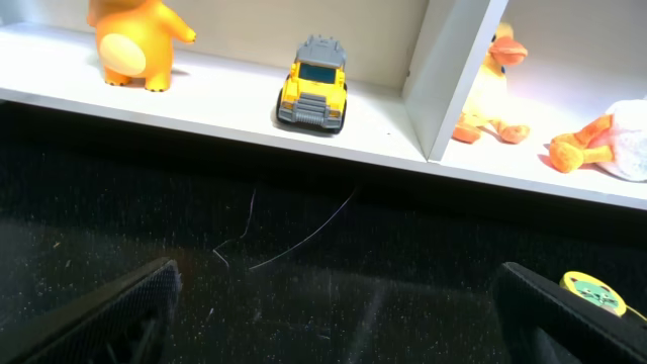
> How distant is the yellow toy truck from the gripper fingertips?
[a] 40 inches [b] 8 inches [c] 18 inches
[b] 8 inches
